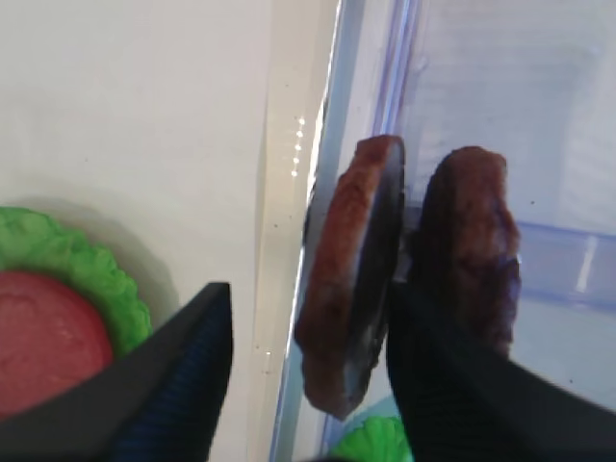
Should the jaws be shifted right to match up with the grey-brown patty at 350,280? True or false? Answer: true
